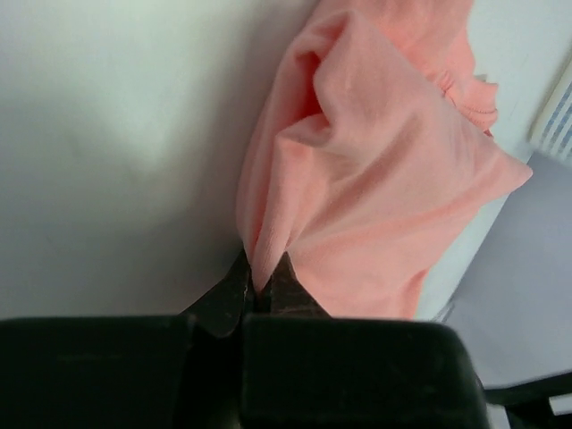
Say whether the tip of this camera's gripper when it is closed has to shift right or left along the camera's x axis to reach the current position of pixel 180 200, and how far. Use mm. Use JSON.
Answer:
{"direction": "left", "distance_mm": 26}

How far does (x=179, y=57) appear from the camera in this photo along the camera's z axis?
87 millimetres

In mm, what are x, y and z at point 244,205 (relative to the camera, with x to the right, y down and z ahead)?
(-12, -4, 117)

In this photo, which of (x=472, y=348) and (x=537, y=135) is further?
(x=472, y=348)

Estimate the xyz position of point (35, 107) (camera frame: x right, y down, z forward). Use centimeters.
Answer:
(-5.0, -2.3, 7.1)

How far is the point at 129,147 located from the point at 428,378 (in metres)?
0.09

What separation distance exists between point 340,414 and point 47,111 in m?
0.08

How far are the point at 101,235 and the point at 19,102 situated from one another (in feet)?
0.13

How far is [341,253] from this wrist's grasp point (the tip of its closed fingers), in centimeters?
4.5

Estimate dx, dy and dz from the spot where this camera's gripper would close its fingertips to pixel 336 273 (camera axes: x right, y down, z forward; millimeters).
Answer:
(35, 13, 34)

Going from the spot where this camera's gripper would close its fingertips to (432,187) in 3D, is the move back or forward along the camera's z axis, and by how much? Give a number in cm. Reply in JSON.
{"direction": "forward", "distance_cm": 2.6}

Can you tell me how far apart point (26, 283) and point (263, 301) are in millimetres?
60

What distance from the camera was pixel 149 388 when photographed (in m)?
0.03

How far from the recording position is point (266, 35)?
10.1 cm

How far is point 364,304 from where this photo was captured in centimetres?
22.3

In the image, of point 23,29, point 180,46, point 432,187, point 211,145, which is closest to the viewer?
point 23,29

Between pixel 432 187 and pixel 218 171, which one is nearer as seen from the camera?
pixel 218 171

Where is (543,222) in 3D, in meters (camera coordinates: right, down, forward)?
(0.492, 0.008, 0.645)

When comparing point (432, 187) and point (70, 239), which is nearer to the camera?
point (70, 239)

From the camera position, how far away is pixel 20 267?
8.5cm

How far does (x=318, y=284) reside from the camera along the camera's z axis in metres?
0.18

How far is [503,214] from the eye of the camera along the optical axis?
2.252 feet

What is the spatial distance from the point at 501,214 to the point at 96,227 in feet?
2.54

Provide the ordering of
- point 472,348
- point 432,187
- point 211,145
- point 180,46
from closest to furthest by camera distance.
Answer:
1. point 180,46
2. point 211,145
3. point 432,187
4. point 472,348

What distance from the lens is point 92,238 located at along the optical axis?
0.09m

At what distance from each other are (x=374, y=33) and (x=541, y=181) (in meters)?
0.68

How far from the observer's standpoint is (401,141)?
0.456 ft
